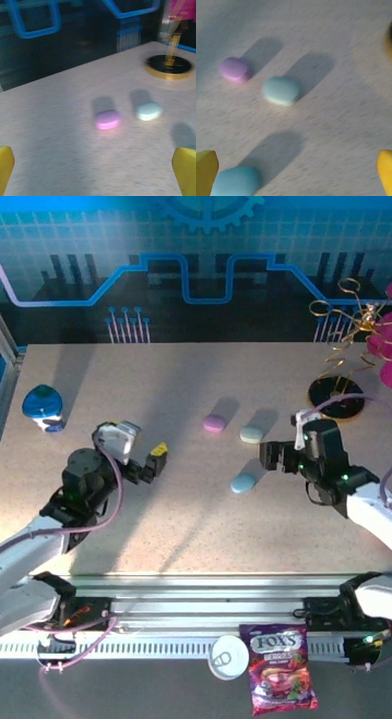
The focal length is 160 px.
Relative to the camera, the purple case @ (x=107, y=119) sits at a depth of 351 mm.
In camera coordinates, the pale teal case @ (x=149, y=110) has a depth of 369 mm.
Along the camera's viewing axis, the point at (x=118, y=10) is 614 mm out.
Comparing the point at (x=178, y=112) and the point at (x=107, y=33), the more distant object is the point at (x=107, y=33).
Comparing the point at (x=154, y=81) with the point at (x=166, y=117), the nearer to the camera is the point at (x=166, y=117).
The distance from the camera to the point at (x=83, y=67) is 611 mm.
